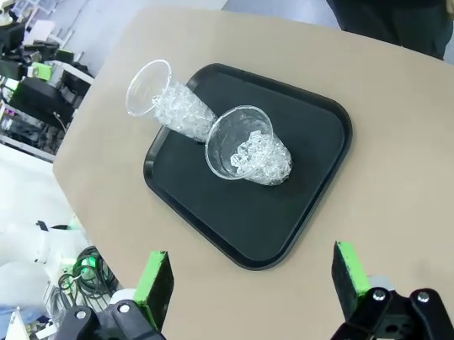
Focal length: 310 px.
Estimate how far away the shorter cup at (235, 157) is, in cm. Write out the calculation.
Actual span ~ 8.8 cm
Edges: (213, 171), (274, 135)
Span in the image = sqrt((274 - 213)**2 + (171 - 135)**2) = 71 px
Distance = focal length * actual span / span in the image = 310 * 8.8 / 71 = 38.4 cm
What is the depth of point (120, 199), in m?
0.677
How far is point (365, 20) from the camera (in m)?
0.580
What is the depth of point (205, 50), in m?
0.647
